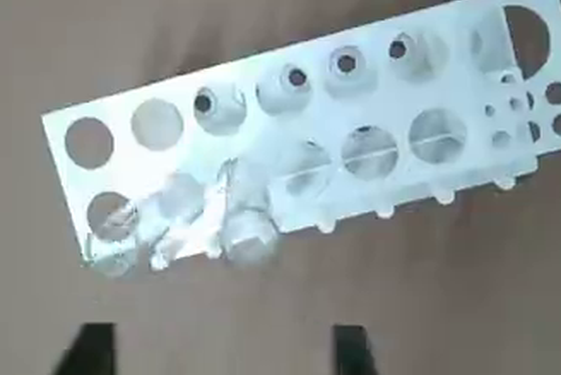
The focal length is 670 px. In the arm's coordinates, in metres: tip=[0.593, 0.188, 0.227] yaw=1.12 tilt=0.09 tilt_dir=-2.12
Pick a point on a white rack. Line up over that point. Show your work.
White rack: at (308, 132)
Spot straight below the gripper: (275, 222)
Offset right in the image ≈ 0.014 m
Offset up in the image ≈ 0.039 m
Image right, in the arm's axes = (cos(yaw), sin(yaw)) = (cos(1.12), sin(1.12)) = (0.436, 0.900)
Image up, in the arm's axes = (-sin(yaw), cos(yaw)) = (-0.900, 0.436)
Move = offset right × image right + offset up × image up = 0.014 × (0.436, 0.900) + 0.039 × (-0.900, 0.436) = (-0.029, 0.030) m
New position = tip + move = (0.593, 0.188) + (-0.029, 0.030) = (0.564, 0.218) m
Length of the move = √((-0.029)² + 0.030²) = 0.042 m
Lined up to begin with (within 0.02 m)? 0.042 ≥ 0.02, so no
